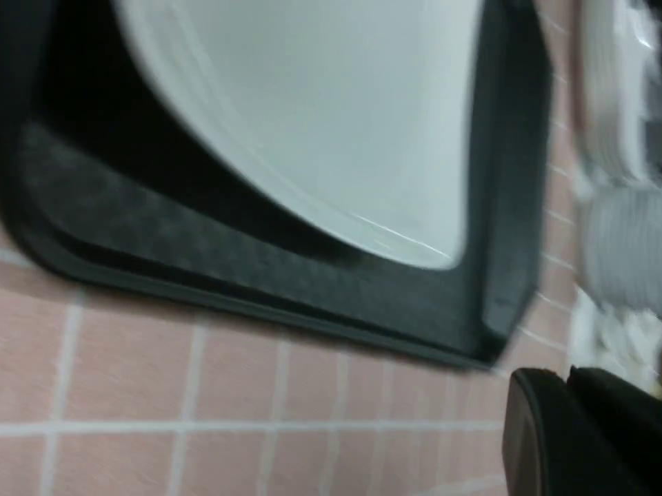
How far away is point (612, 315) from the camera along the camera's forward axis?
0.737 meters

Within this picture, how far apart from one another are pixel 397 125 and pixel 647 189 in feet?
1.408

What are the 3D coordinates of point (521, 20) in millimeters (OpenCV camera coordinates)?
(148, -177, 487)

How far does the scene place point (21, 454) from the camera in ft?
0.492

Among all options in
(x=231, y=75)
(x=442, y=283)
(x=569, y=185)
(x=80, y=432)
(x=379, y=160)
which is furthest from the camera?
(x=569, y=185)

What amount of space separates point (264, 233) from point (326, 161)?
5.2 cm

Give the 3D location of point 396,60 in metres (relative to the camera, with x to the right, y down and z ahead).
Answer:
(0.032, -0.092, 0.307)

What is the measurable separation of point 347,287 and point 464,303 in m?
0.146

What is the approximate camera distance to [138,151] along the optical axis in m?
0.177

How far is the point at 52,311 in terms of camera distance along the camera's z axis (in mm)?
156

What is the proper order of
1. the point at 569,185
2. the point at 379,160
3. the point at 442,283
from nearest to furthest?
1. the point at 379,160
2. the point at 442,283
3. the point at 569,185

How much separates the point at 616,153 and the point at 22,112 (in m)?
0.680

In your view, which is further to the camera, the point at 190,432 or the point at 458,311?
the point at 458,311

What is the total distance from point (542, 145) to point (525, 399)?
416 mm

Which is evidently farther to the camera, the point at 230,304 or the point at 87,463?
the point at 230,304

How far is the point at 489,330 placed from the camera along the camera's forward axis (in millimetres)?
435

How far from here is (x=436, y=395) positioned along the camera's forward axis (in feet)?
1.211

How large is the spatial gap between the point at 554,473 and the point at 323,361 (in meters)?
0.181

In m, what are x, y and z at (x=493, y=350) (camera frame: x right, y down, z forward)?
(0.115, 0.073, 0.439)

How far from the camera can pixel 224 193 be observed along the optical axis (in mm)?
208

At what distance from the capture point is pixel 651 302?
627 mm

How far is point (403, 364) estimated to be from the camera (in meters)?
0.330

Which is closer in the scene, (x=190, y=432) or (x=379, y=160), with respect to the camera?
(x=190, y=432)
